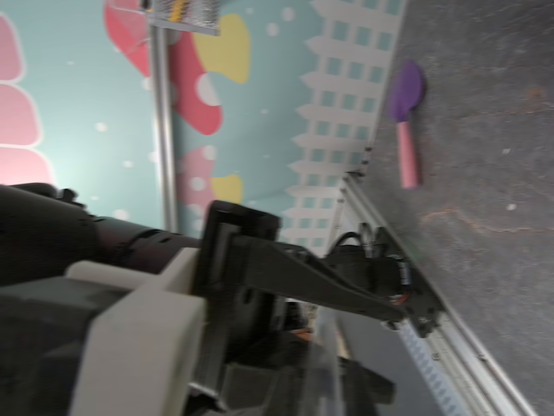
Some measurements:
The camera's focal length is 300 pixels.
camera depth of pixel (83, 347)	68 mm
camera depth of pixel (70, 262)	157 mm
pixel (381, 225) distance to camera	562 mm
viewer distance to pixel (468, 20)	370 mm
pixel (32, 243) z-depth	146 mm
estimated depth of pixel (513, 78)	302 mm
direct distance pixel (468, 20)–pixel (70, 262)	482 mm
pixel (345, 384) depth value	75 mm
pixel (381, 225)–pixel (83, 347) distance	553 mm
